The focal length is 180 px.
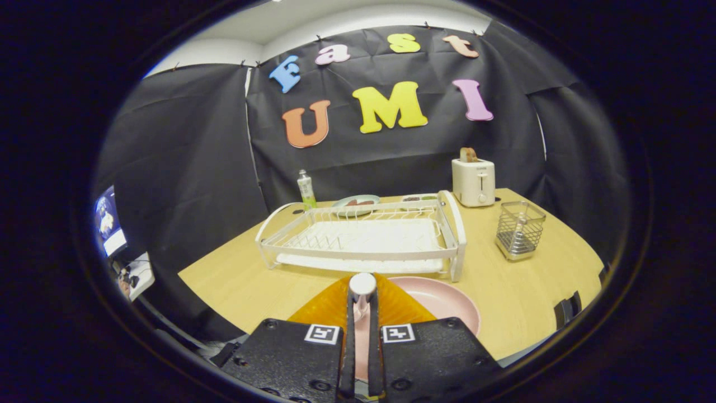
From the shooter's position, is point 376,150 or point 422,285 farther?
point 376,150

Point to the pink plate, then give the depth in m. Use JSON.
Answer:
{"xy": [448, 301], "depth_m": 0.197}

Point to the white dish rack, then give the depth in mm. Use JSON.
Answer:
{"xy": [363, 238], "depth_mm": 441}

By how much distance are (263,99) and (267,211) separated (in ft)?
2.901

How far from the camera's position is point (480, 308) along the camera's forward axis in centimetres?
17.0

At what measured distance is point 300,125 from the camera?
877 mm

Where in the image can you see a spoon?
(363, 291)

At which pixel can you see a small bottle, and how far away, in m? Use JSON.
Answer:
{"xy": [306, 189], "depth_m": 0.694}

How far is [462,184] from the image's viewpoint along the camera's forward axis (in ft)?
1.829

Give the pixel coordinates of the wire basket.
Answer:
(521,230)

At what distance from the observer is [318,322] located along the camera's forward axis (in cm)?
7.5

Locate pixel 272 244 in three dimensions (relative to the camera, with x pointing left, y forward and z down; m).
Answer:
(0.203, 0.357, 0.098)

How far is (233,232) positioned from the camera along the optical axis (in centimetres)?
79.5

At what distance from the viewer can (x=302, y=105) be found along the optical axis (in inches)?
32.91

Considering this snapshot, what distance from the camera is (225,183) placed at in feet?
2.469

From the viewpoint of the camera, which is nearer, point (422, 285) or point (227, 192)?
point (422, 285)

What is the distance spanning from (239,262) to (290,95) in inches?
41.22

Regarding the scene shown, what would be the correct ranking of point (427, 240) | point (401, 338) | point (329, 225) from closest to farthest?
point (401, 338), point (427, 240), point (329, 225)

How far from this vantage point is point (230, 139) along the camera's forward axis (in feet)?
2.472

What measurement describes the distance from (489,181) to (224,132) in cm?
127.2

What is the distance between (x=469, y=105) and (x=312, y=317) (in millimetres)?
1036

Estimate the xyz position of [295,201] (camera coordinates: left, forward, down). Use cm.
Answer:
(40.8, 103.7, -3.3)

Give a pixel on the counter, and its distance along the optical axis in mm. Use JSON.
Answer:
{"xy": [235, 279], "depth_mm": 317}
